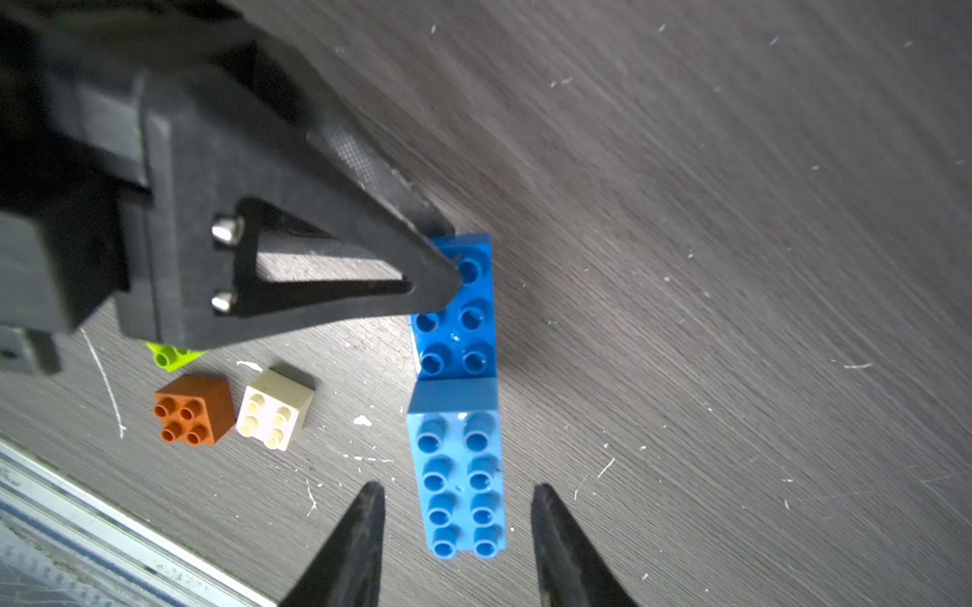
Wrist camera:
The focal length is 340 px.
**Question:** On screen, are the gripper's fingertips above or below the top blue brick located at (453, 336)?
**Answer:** Below.

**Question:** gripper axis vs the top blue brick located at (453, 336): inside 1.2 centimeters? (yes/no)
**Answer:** No.

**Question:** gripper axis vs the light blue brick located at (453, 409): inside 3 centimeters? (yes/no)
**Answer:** Yes.

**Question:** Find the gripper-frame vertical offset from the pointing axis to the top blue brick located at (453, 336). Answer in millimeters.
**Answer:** Up 24 millimeters.

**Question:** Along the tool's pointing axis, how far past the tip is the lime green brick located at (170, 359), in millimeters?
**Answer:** 88 millimeters.

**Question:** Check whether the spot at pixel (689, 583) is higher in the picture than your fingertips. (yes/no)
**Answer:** No.

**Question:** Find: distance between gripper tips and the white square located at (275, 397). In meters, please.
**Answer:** 0.153 meters.

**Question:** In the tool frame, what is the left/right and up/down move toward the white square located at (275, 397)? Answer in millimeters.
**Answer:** Left 118 millimeters / down 41 millimeters.

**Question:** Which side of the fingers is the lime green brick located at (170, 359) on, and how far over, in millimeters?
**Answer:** Left 169 millimeters.

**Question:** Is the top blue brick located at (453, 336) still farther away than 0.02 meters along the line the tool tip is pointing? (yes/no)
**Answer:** Yes.

